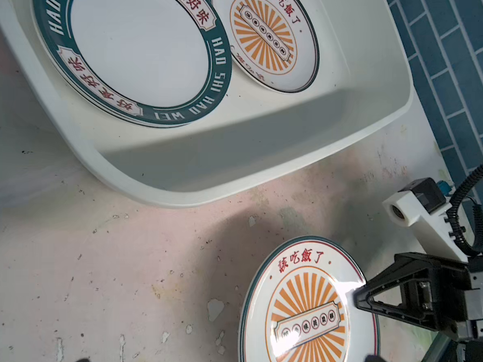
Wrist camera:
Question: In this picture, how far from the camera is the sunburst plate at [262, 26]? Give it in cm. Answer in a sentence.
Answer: I'd say 35.8cm.

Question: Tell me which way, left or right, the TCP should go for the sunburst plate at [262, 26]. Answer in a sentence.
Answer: The answer is right.

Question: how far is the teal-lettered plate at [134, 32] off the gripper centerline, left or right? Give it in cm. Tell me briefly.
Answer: Maybe 9.1cm to the left.

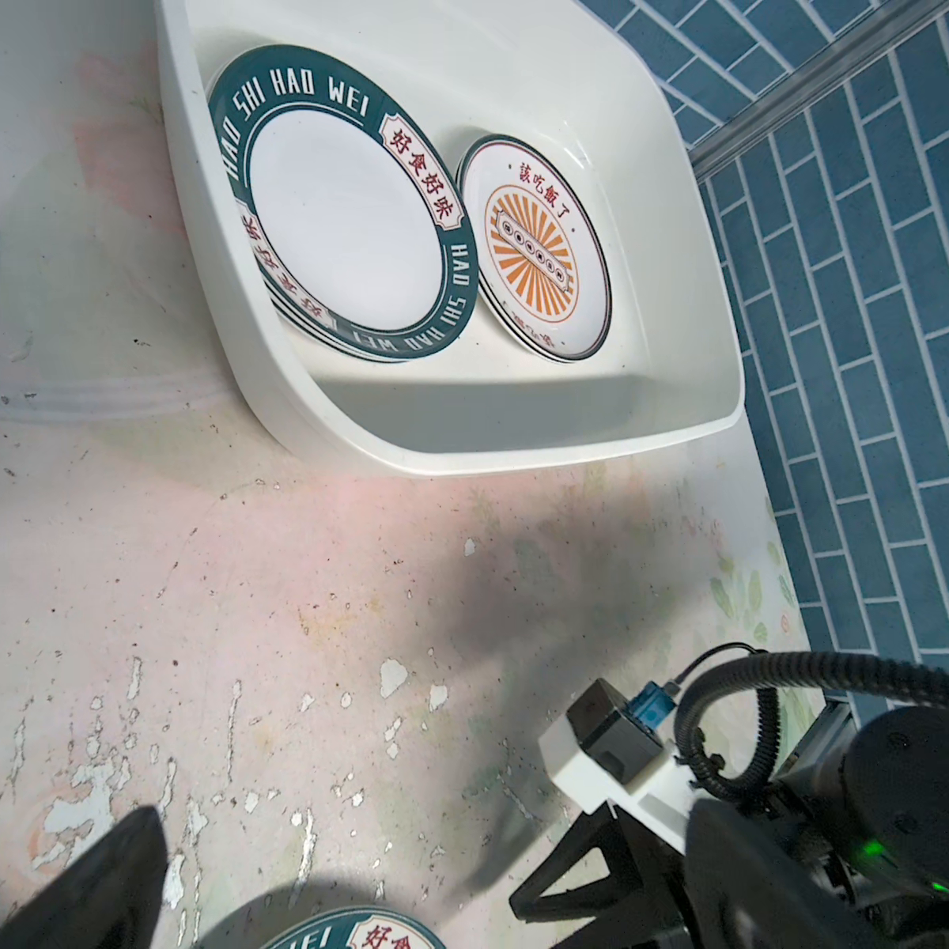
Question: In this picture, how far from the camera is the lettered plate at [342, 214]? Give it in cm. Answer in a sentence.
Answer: I'd say 31.7cm.

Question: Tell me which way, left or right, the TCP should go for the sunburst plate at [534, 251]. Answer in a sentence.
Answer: The answer is right.

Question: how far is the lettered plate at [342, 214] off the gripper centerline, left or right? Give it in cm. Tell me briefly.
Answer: Maybe 5.1cm to the left.

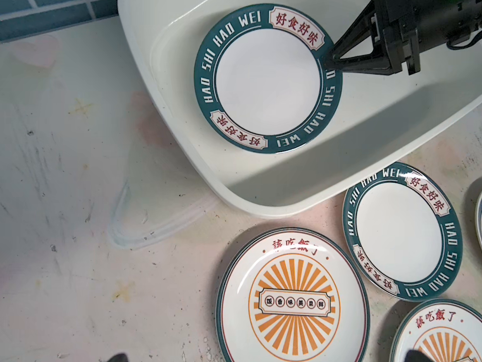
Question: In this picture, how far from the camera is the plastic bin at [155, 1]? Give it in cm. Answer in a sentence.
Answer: I'd say 33.6cm.

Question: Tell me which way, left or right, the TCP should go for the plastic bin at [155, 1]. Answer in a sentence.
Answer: The answer is left.

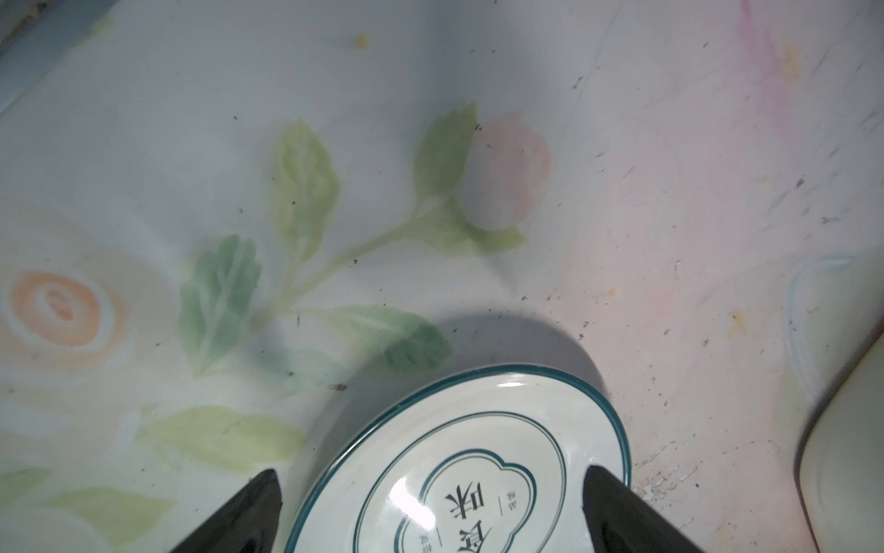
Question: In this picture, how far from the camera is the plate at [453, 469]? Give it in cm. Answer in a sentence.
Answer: I'd say 15.5cm.

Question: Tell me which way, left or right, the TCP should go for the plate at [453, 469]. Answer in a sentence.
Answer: The answer is right.

